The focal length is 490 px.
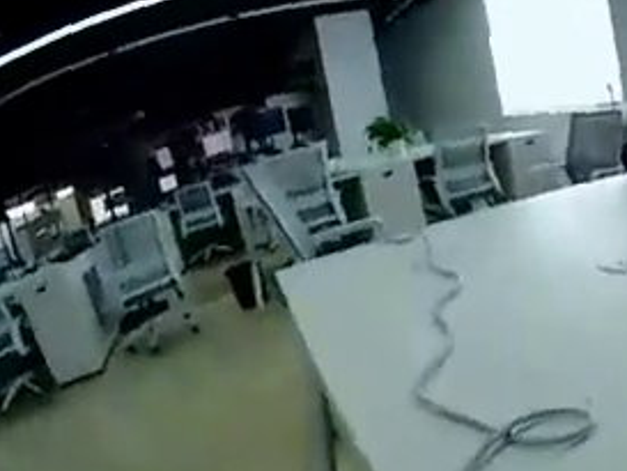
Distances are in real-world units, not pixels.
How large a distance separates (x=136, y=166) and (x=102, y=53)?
5.362 ft

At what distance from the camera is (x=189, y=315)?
3611 mm

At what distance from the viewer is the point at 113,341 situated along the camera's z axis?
3.631 m

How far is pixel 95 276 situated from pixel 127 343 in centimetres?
58.9

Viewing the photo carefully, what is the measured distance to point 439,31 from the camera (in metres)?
5.270

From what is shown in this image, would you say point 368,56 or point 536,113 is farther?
point 368,56

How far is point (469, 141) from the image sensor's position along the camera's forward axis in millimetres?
3294

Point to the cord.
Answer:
[488, 451]

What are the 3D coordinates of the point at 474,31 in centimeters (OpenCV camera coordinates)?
(155.9, -223.2, 465.2)

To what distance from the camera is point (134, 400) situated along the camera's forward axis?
253.0 cm

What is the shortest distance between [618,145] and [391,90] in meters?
4.486

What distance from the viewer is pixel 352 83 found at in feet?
18.690

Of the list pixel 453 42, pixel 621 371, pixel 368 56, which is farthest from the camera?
pixel 368 56

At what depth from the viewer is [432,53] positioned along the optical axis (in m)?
5.532

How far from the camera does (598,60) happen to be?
3159 millimetres

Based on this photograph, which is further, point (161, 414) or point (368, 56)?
point (368, 56)

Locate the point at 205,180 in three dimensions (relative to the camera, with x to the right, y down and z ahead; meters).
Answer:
(-1.348, -0.677, 5.816)

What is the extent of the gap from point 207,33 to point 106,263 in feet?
10.389
